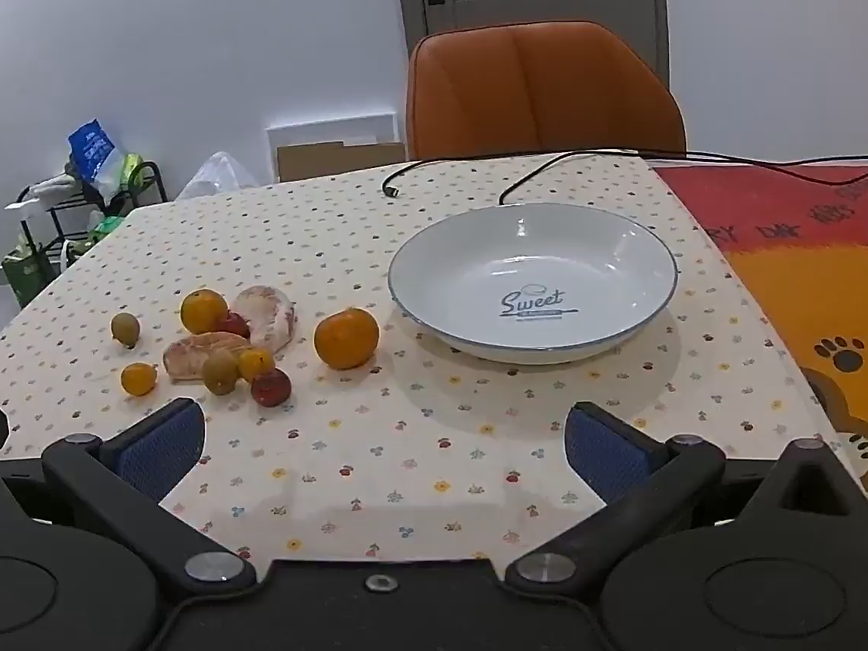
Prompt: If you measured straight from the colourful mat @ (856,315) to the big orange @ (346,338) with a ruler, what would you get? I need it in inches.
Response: 15.5

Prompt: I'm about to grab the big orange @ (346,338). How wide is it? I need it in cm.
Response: 4.4

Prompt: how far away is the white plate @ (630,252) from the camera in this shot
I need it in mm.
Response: 406

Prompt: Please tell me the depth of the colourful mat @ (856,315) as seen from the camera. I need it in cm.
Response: 32.2

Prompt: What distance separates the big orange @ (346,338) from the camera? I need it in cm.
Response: 36.4

